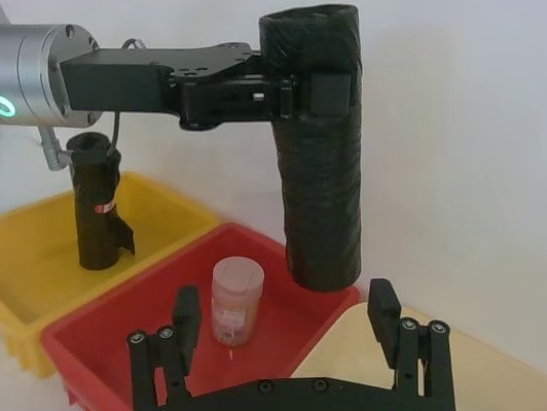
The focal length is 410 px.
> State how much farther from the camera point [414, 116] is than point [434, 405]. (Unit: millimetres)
Roughly 227 millimeters.
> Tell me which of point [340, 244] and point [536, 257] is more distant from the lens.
Point [536, 257] is further away.
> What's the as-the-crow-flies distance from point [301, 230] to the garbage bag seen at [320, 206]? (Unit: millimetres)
Close to 21 millimeters.
